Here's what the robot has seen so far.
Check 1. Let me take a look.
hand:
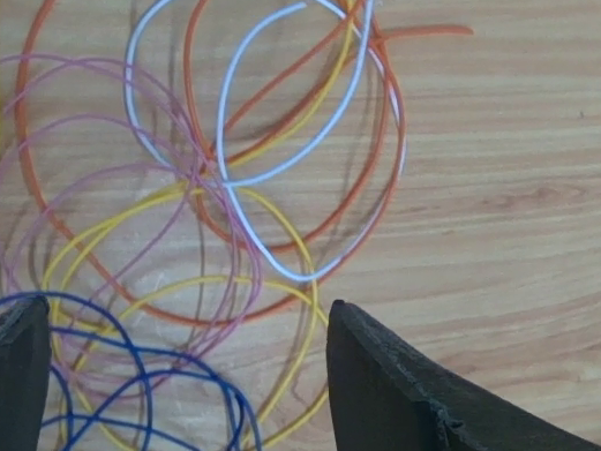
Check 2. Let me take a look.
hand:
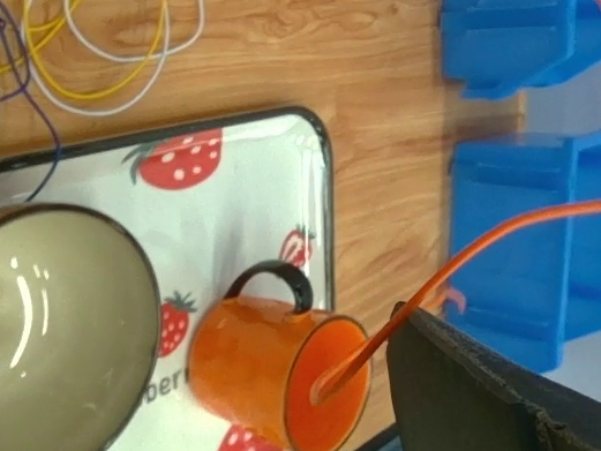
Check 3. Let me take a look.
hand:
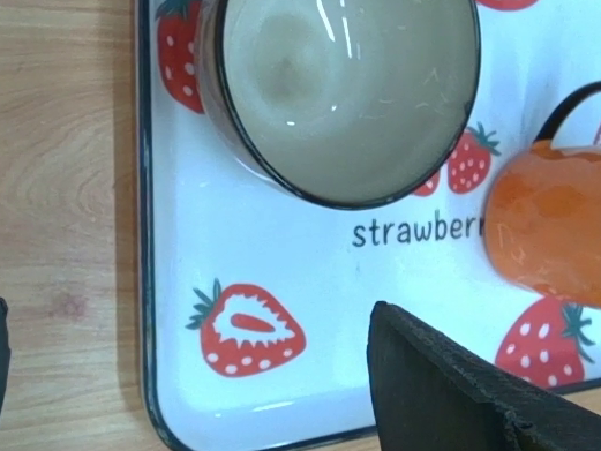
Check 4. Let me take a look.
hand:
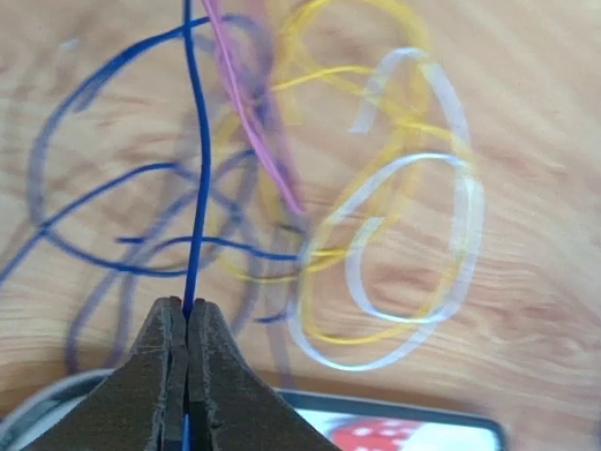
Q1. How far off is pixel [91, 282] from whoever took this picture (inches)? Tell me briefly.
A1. Estimated at 10 in.

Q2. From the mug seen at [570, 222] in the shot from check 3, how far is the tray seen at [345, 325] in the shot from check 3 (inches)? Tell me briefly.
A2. approx 5 in

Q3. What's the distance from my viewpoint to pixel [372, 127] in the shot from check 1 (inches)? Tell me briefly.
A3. The depth is 12 in.

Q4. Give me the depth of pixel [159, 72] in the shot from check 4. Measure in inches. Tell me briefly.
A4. It's about 10 in away.

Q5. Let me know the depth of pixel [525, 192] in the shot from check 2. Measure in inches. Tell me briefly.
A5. I'd say 27 in.

